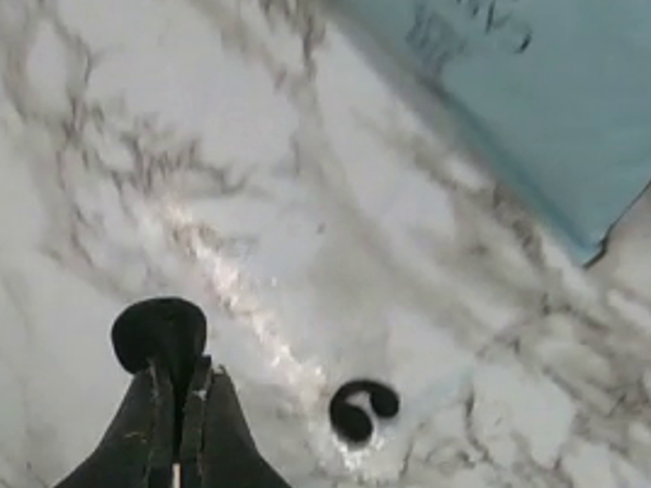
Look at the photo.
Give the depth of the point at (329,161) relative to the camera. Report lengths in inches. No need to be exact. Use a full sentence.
The range from the camera to the point at (329,161) is 16 in.
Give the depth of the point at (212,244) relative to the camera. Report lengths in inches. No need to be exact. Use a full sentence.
The range from the camera to the point at (212,244) is 16 in.
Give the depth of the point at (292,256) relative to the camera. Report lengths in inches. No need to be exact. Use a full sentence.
The range from the camera to the point at (292,256) is 16 in.
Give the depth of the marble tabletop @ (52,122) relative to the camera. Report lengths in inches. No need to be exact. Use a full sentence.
The range from the camera to the marble tabletop @ (52,122) is 17 in.
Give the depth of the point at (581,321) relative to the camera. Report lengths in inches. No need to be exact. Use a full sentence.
The range from the camera to the point at (581,321) is 15 in.
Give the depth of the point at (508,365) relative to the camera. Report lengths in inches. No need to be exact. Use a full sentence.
The range from the camera to the point at (508,365) is 15 in.
